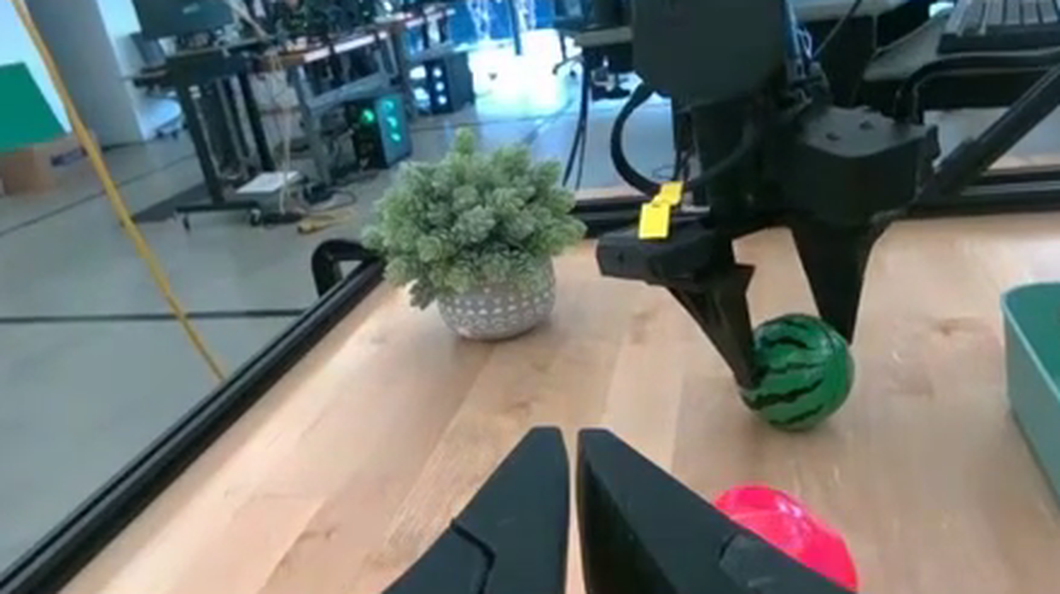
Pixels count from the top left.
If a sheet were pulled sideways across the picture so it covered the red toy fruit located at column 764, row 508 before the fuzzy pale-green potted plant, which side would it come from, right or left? Right
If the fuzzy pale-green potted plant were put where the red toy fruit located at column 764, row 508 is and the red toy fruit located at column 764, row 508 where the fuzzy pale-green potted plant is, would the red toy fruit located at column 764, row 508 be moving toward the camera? No
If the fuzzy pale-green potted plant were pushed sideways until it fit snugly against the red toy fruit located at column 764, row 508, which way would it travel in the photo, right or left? Right
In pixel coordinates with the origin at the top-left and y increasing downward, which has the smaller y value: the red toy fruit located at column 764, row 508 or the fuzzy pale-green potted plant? The fuzzy pale-green potted plant
